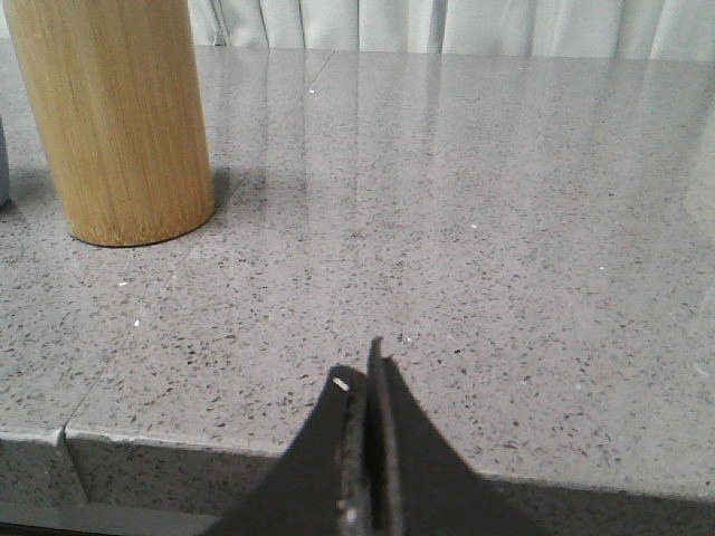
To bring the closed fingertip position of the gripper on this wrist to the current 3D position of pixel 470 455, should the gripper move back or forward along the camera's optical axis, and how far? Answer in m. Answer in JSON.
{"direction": "forward", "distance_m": 0.062}

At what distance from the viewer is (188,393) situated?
0.658 feet

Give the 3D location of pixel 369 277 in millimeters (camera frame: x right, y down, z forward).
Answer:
(8, 11, 266)

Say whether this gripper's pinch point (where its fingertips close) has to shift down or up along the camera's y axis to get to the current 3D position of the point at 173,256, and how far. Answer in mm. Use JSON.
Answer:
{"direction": "up", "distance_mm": 31}

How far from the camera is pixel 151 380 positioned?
0.206 meters

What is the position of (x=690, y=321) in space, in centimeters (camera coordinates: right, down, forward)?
(14.5, 2.8, 23.9)

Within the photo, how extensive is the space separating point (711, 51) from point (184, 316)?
2.384 feet

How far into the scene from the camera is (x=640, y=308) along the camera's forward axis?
246 mm

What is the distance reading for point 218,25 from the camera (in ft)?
2.383

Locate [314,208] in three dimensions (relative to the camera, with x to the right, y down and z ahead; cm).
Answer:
(-2.4, -2.8, 33.0)

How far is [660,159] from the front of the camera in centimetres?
40.1

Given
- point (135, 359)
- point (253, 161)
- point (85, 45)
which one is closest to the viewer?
point (135, 359)

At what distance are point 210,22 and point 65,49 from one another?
0.536 meters

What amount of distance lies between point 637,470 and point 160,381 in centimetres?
16.5

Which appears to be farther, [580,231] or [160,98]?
[580,231]

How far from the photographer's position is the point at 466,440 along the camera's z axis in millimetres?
183

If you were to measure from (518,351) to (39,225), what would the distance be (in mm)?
262

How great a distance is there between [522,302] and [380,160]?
0.598ft

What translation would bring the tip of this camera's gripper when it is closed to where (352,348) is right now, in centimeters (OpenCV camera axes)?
(-0.3, 0.6, 10.5)

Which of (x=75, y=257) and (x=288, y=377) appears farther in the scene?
(x=75, y=257)

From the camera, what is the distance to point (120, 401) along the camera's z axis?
0.197 meters

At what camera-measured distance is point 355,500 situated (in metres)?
0.075

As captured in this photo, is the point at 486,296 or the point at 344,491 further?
the point at 486,296

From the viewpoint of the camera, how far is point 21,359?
0.216m

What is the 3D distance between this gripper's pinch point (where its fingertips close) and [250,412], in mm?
89

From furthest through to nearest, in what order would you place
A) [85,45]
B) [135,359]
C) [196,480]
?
[85,45]
[135,359]
[196,480]

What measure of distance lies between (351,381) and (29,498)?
0.162m
